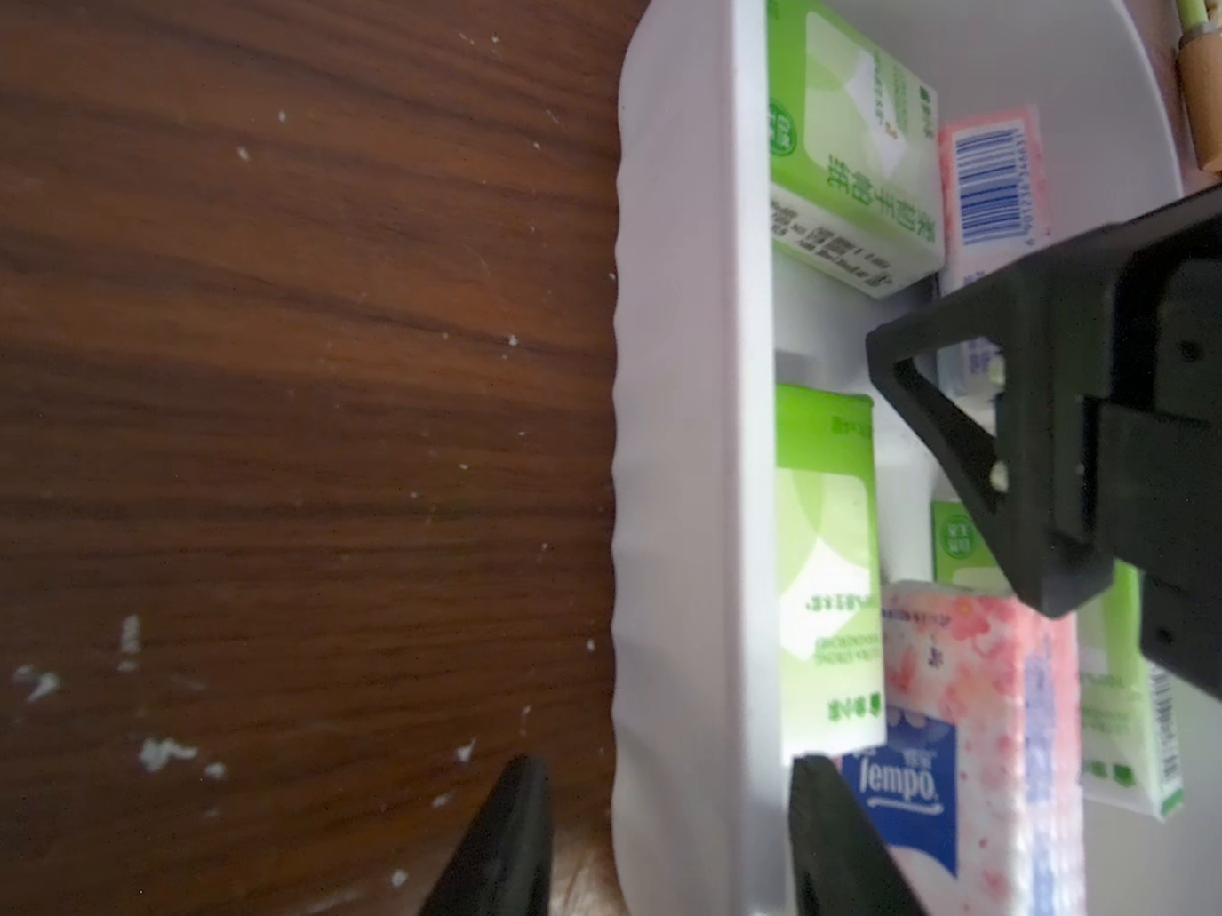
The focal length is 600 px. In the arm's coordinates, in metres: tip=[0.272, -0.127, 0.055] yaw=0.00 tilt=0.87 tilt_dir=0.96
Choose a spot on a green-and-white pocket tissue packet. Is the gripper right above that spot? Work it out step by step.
Green-and-white pocket tissue packet: pixel (828, 510)
Going straight down, the gripper lands at: (654, 752)
Offset right in the image ≈ 0.040 m
Offset up in the image ≈ 0.040 m
Image right, in the arm's axes = (cos(yaw), sin(yaw)) = (cos(0.00), sin(0.00)) = (1.000, 0.000)
Image up, in the arm's axes = (-sin(yaw), cos(yaw)) = (0.000, 1.000)
Move = offset right · image right + offset up · image up = 0.040 · (1.000, 0.000) + 0.040 · (0.000, 1.000) = (0.040, 0.040) m
New position = tip + move = (0.272, -0.127) + (0.040, 0.040) = (0.312, -0.087) m
Length of the move = √(0.040² + 0.040²) = 0.057 m
Lined up (within 0.02 m)? 0.057 ≥ 0.02, so no
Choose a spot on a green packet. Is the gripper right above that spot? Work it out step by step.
Green packet: pixel (1130, 751)
Going straight down, the gripper lands at: (654, 752)
Offset right in the image ≈ 0.120 m
Offset up in the image ≈ -0.013 m
Image right, in the arm's axes = (cos(yaw), sin(yaw)) = (cos(0.00), sin(0.00)) = (1.000, 0.000)
Image up, in the arm's axes = (-sin(yaw), cos(yaw)) = (0.000, 1.000)
Move = offset right · image right + offset up · image up = 0.120 · (1.000, 0.000) + (-0.013) · (0.000, 1.000) = (0.120, -0.013) m
New position = tip + move = (0.272, -0.127) + (0.120, -0.013) = (0.392, -0.140) m
Length of the move = √(0.120² + (-0.013)²) = 0.121 m
Lined up (within 0.02 m)? 0.121 ≥ 0.02, so no
